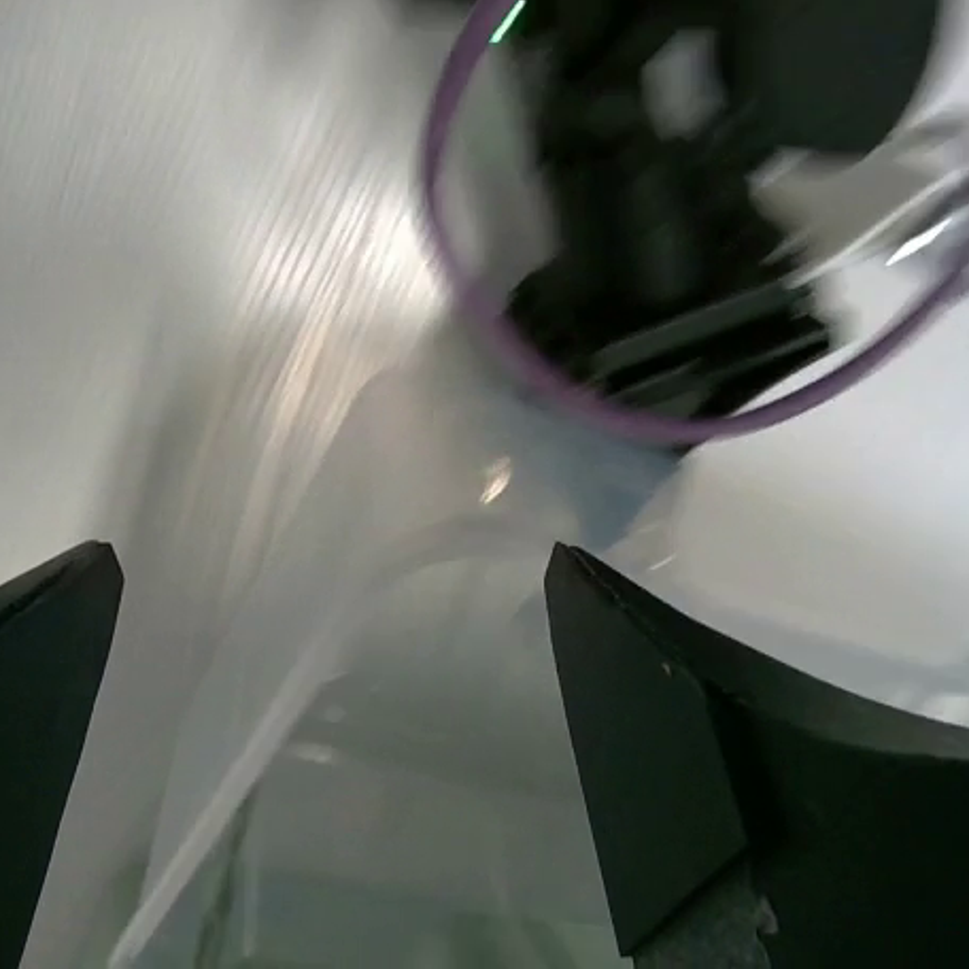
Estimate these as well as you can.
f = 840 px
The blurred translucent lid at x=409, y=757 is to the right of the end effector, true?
yes
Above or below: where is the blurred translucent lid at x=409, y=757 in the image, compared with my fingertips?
below
